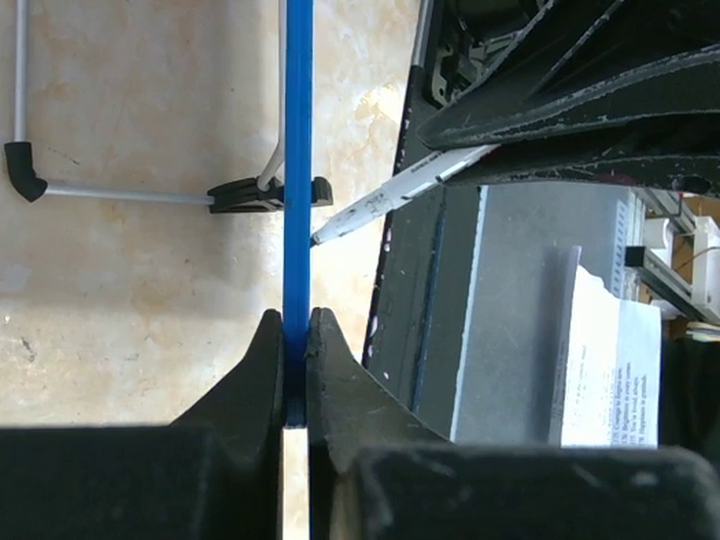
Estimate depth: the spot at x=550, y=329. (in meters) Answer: 0.657m
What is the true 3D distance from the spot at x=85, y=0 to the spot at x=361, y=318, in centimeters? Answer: 26.0cm
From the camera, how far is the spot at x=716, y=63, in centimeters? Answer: 15.3cm
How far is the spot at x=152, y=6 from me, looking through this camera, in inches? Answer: 11.3in
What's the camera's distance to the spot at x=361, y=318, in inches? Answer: 16.6in
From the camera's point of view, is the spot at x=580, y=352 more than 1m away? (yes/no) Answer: no
